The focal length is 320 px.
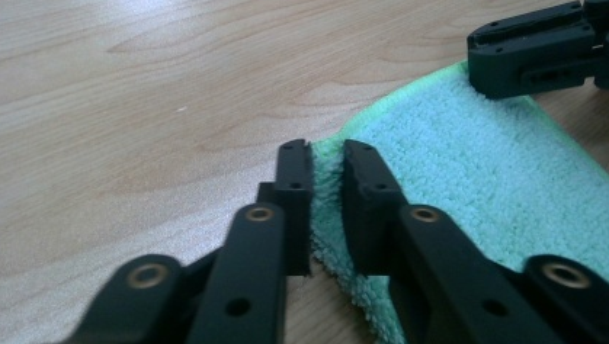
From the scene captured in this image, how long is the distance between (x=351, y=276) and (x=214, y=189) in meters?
0.053

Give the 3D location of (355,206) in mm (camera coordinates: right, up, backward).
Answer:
(13, -9, -82)

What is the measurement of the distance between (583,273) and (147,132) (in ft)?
0.404

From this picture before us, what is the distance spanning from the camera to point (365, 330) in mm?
98

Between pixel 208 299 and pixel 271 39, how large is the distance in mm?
120

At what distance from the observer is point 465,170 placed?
0.111m

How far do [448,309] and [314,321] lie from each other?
0.056 metres

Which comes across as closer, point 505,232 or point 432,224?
point 432,224

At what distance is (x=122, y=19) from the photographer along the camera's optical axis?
130 mm

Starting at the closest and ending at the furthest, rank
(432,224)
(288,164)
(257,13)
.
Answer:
(432,224) < (288,164) < (257,13)

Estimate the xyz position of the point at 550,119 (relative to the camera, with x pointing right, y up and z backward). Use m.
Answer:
(0.111, 0.024, -0.142)

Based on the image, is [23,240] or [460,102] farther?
[460,102]

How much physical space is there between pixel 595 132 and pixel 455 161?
0.339 ft

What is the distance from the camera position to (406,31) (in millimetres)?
161

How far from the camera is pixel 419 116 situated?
0.119m

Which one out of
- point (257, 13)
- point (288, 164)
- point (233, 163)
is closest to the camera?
point (288, 164)

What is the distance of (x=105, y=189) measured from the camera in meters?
0.100

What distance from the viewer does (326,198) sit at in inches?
3.76

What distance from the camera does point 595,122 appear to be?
0.160 m

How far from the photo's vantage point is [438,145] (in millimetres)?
114

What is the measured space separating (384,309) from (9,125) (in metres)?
0.131

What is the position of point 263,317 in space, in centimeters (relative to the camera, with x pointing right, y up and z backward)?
(-0.6, -2.2, -4.7)

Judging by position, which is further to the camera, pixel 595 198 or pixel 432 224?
pixel 595 198
